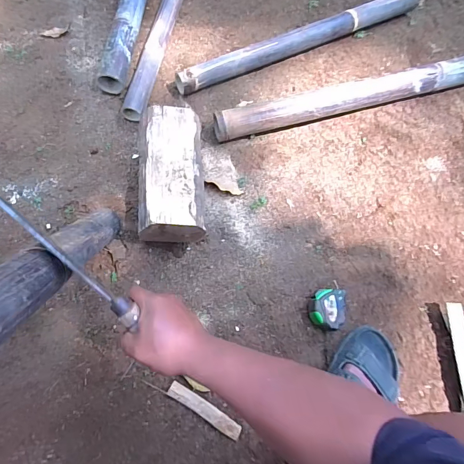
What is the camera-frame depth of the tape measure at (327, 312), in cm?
73.2
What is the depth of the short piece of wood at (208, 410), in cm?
66.7
